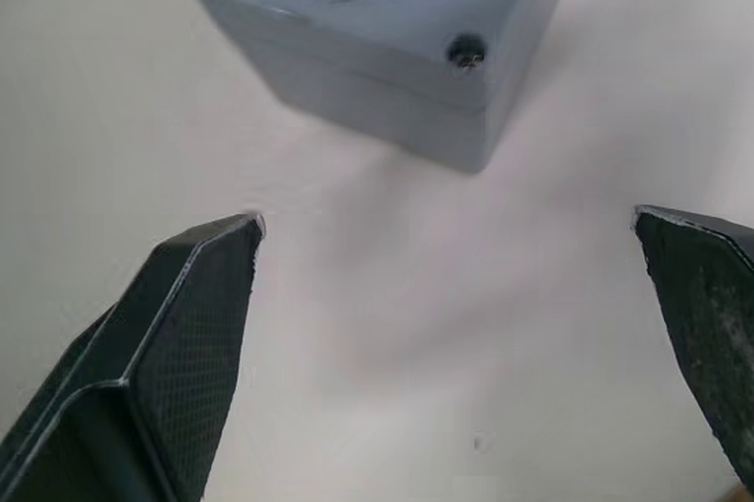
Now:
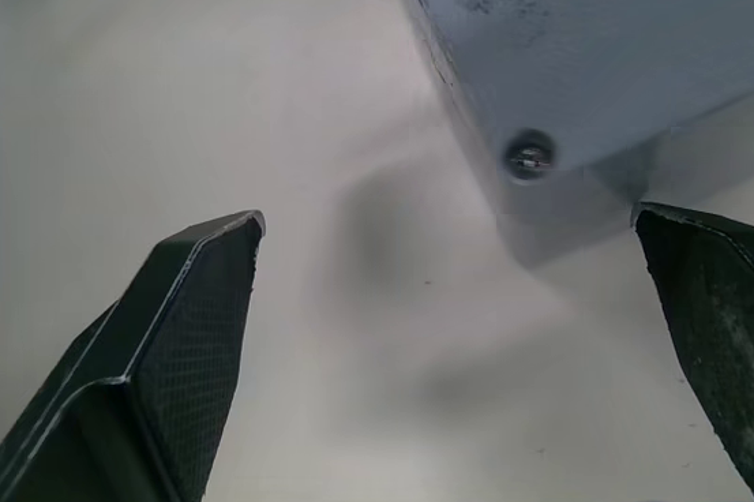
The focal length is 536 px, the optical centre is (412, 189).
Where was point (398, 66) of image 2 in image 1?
hidden
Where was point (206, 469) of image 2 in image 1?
on the gripper
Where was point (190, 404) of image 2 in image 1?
on the gripper
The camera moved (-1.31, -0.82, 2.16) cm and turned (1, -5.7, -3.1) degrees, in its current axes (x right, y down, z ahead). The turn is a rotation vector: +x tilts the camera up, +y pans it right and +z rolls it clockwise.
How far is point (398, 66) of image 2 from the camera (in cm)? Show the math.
Match in image 1: hidden, so can't triangulate
Depth by eye ≈ 16.2 cm
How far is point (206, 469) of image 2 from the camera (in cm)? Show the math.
Match in image 1: it moves with the camera, so can't triangulate
Depth by eye ≈ 7.3 cm
